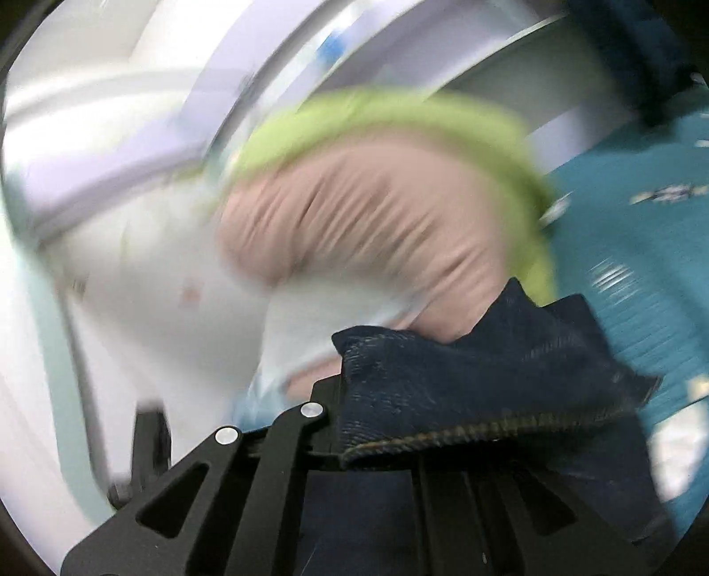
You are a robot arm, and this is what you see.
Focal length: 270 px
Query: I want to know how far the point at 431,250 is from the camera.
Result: The camera is separated from the point at 431,250 by 31 cm.
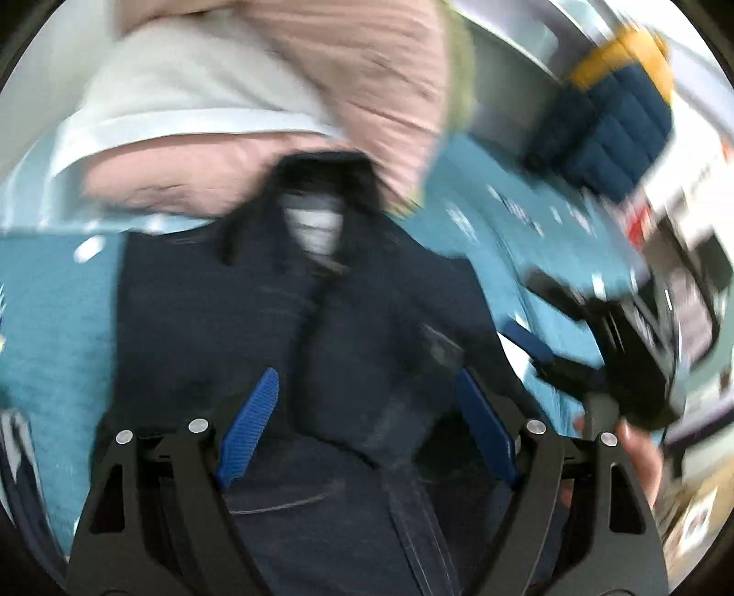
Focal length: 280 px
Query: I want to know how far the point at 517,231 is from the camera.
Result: The camera is separated from the point at 517,231 by 54 cm.
